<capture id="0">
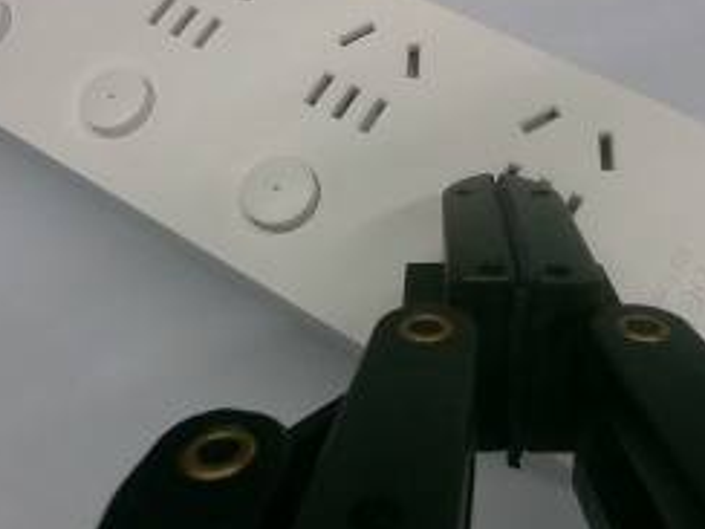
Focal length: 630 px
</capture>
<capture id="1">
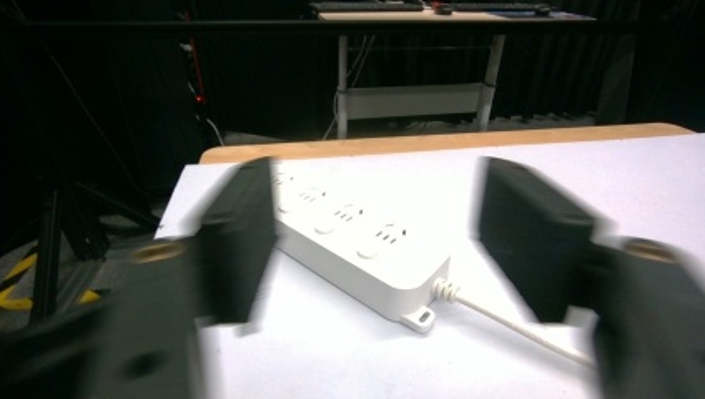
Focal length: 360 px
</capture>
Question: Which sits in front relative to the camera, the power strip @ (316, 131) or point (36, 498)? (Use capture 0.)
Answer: the power strip @ (316, 131)

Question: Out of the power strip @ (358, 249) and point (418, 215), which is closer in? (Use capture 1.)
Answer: the power strip @ (358, 249)

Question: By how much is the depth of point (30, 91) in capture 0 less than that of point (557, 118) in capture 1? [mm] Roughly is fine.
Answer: 2471 mm

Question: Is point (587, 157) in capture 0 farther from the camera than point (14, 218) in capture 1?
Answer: no

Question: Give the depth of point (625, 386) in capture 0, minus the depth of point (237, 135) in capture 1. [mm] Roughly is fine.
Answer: -1985 mm

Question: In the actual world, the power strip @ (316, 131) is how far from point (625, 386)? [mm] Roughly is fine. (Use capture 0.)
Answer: 83 mm

